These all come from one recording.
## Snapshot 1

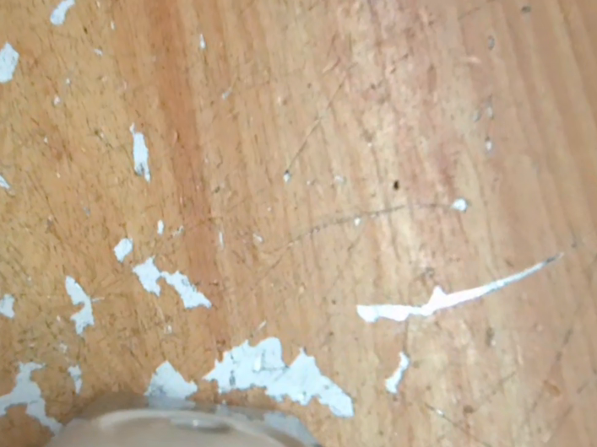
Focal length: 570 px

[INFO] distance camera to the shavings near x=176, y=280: 148 millimetres
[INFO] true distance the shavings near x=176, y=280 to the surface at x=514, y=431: 94 millimetres
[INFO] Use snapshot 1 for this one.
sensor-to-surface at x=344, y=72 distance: 165 millimetres
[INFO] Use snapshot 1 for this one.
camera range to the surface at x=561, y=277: 168 millimetres
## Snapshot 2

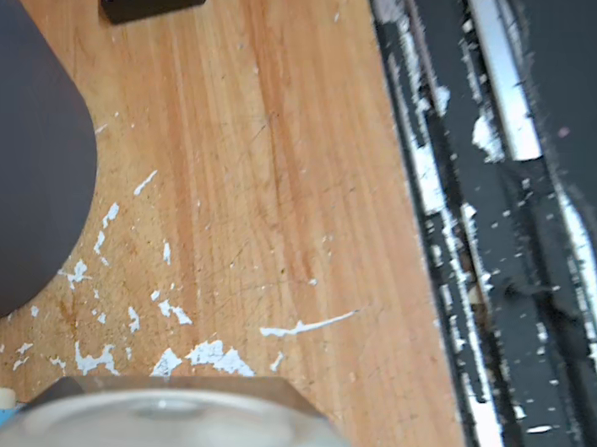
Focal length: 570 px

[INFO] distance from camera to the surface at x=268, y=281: 316 millimetres
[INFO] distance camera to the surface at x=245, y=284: 316 millimetres
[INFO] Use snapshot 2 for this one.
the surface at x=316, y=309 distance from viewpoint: 309 millimetres
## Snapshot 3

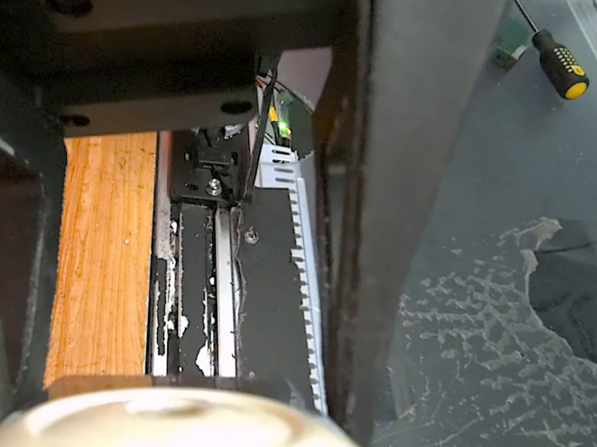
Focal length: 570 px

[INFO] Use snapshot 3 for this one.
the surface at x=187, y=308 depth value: 412 millimetres
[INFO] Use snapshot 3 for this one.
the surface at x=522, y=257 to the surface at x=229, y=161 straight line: 263 millimetres
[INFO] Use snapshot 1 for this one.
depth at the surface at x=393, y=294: 159 millimetres
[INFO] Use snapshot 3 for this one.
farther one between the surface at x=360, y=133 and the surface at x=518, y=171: The surface at x=518, y=171
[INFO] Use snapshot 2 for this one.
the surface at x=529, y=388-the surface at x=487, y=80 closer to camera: The surface at x=529, y=388
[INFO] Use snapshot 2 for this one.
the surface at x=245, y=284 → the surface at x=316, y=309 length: 40 millimetres
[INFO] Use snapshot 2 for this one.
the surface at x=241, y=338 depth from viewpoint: 306 millimetres
